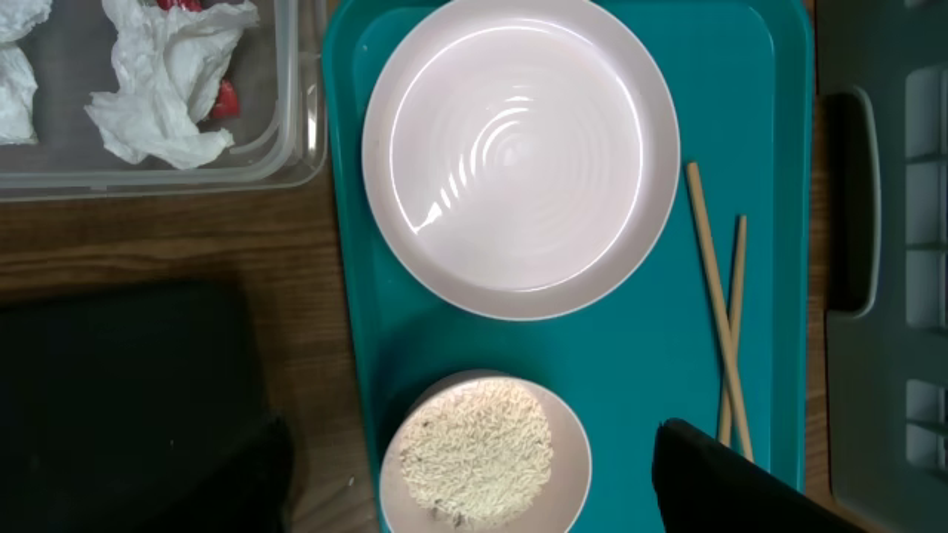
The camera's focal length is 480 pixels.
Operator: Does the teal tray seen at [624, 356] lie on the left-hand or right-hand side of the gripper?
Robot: Right
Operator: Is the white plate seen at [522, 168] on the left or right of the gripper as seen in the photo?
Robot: Right
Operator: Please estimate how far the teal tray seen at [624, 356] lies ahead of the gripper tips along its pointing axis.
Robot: Approximately 195 mm
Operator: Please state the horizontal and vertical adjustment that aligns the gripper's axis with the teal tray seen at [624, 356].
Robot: Right: 100 mm / down: 124 mm
